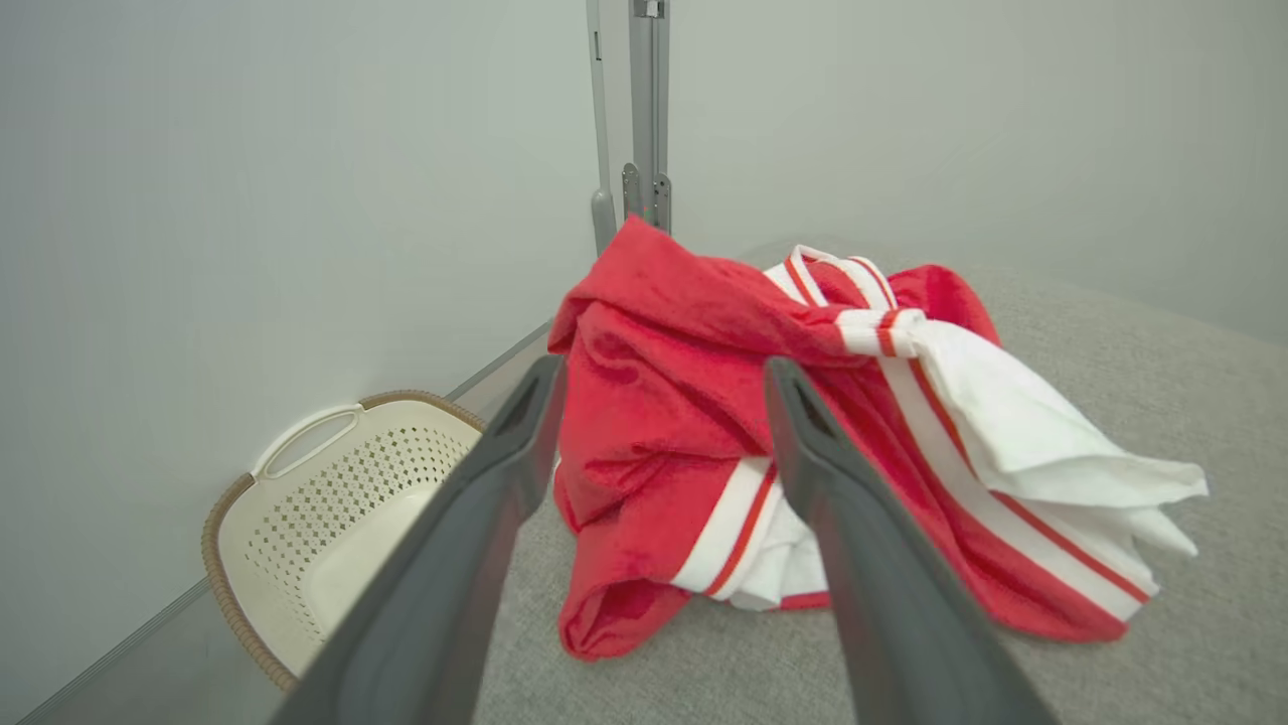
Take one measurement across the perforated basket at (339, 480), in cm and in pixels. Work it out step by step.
Physical size ≈ 27.2 cm
Edges: (231, 625), (407, 391)
Apparent size = √((407 - 231)² + (625 - 391)²) = 293 px
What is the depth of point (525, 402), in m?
0.092
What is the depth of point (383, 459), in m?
0.599
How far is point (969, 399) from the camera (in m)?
0.128
